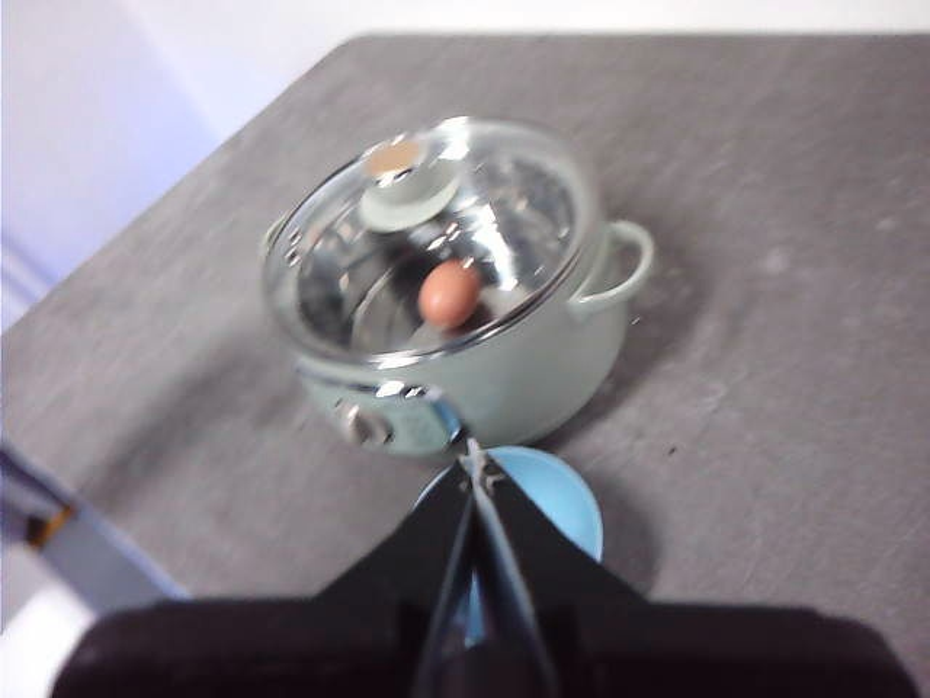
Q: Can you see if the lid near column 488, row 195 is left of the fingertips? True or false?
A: False.
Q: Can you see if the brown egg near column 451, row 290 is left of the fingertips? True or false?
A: True.
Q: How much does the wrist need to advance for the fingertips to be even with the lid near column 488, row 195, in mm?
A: 400 millimetres.
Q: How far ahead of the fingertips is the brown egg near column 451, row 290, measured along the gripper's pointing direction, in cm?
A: 34.2 centimetres.
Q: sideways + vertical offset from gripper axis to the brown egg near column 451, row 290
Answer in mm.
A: 18 millimetres left, 61 millimetres down.
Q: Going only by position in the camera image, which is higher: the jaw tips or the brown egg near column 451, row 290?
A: The brown egg near column 451, row 290.
